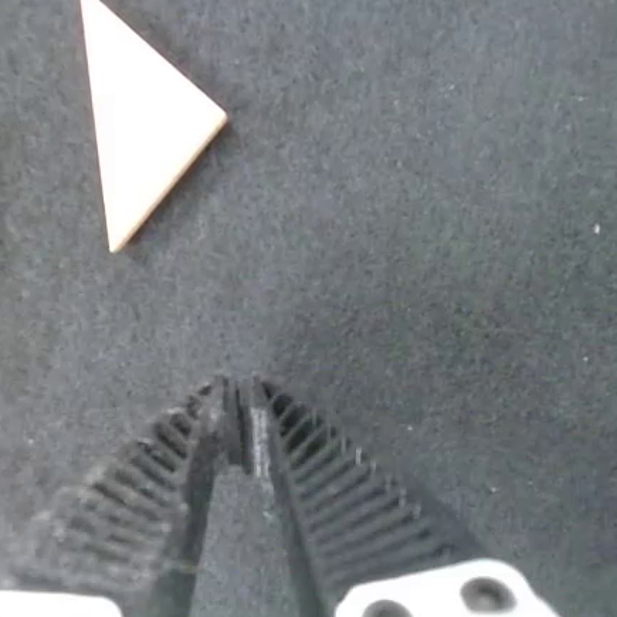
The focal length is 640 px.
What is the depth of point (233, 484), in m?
0.14
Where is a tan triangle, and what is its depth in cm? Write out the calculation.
Pixel: (148, 111)
Endpoints: (94, 119), (215, 104)
Size in pixels = sqrt((215 - 94)^2 + (119 - 104)^2) = 122 px
Physical size: about 2.3 cm
Depth = focal length * physical size / size in pixels = 640 * 2.3 / 122 = 12.1 cm
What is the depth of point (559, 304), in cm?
13.7
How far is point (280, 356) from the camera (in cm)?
13.7
